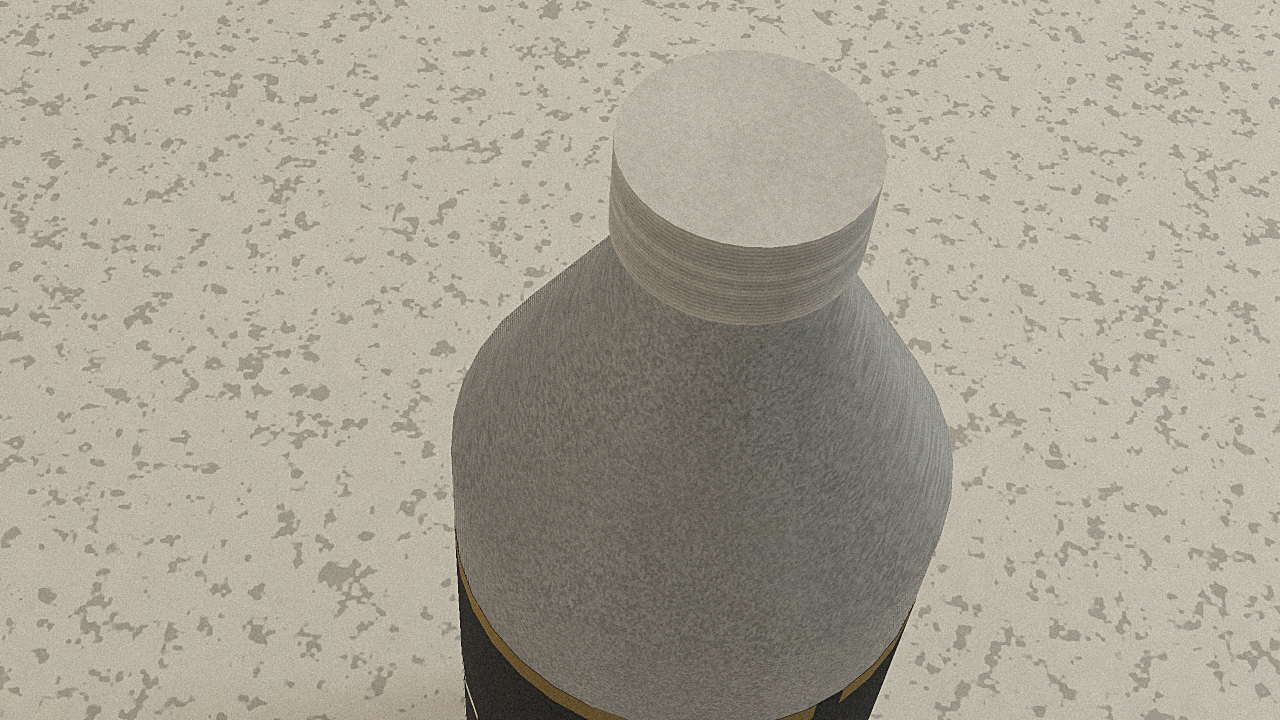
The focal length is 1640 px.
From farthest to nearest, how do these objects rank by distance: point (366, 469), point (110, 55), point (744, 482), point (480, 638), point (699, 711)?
point (110, 55) → point (366, 469) → point (480, 638) → point (699, 711) → point (744, 482)

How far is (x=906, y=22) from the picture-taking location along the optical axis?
0.475 meters

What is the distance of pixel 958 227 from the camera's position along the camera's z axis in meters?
0.428

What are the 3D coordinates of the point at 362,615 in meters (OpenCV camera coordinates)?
(-0.059, 0.054, 0.349)

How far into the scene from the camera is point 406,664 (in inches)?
13.50

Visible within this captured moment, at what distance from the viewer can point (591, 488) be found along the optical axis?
19.8cm

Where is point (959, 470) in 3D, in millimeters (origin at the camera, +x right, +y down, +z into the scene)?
(74, 26, 381)

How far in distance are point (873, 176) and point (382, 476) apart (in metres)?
0.216

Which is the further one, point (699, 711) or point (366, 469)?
point (366, 469)

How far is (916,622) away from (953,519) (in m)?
0.029

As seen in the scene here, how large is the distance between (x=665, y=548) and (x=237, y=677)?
0.171 meters

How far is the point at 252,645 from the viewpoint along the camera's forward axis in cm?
34.3

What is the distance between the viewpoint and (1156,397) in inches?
15.66

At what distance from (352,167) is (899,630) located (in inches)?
9.63

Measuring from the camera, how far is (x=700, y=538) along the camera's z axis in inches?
7.72

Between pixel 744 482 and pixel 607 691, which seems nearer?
pixel 744 482

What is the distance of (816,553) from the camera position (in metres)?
0.200
